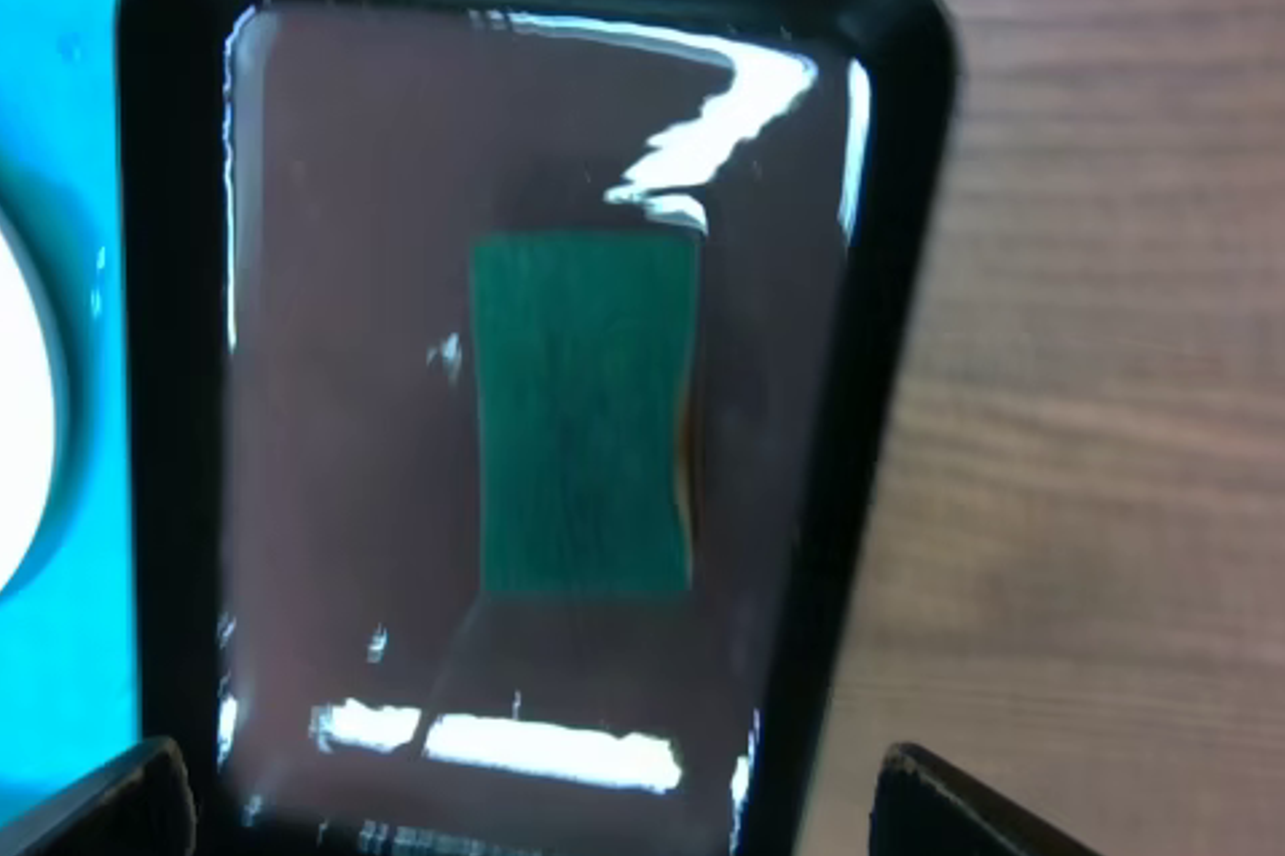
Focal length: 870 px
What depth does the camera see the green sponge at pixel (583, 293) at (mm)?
209 mm.
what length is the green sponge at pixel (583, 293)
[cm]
9.7 cm.
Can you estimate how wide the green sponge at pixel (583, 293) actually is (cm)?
5.2 cm.
